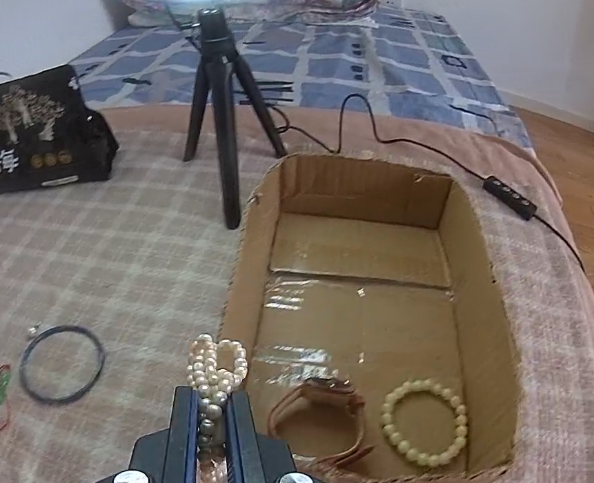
1. I'd like the distance from the camera to the surface at (366,242).
A) 38.0 cm
B) 71.0 cm
A)
2. Does the tripod at (223,112) appear closer to the camera than the surface at (26,180) in this picture?
A) No
B) Yes
B)
3. So is the black bag at (13,139) further from the camera than 20 cm, would you say?
A) Yes
B) No
A)
